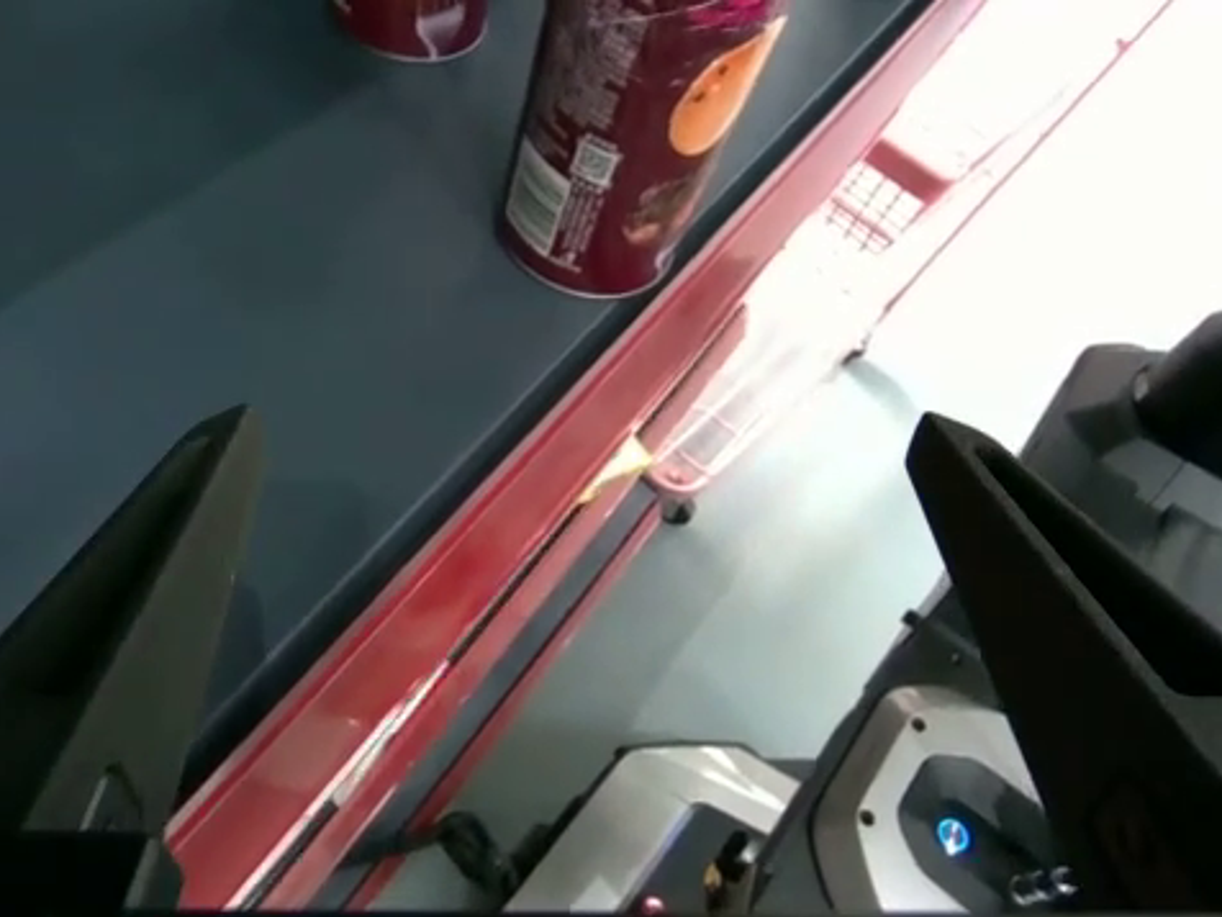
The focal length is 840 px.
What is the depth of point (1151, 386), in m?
0.540
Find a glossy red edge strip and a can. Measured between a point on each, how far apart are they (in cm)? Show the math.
Glossy red edge strip: at (234, 825), depth ≈ 20.5 cm
Can: at (645, 62), depth ≈ 23.0 cm
Difference in the image plane ≈ 22.5 cm
Depth difference = 23.0 − 20.5 = 2.5 cm
Total distance = √(difference in the image plane² + depth difference²) = √(22.5² + 2.5²) = 22.6 cm
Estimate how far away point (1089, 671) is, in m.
0.088
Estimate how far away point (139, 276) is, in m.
0.268
